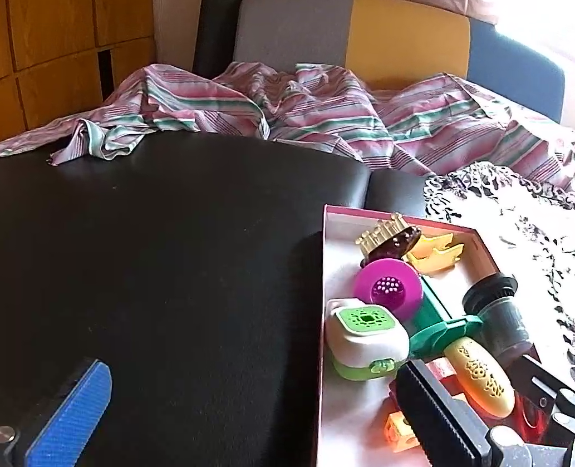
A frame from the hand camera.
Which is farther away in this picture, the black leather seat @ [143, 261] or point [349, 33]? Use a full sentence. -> Depth comparison of the black leather seat @ [143, 261] and point [349, 33]: the farther is point [349, 33].
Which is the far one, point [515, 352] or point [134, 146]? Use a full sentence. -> Seen from the camera, of point [515, 352] and point [134, 146] the further one is point [134, 146].
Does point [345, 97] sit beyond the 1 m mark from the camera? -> no
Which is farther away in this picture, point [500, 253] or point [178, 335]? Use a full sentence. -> Comparing how far point [500, 253] and point [178, 335] are from the camera, the farther is point [500, 253].
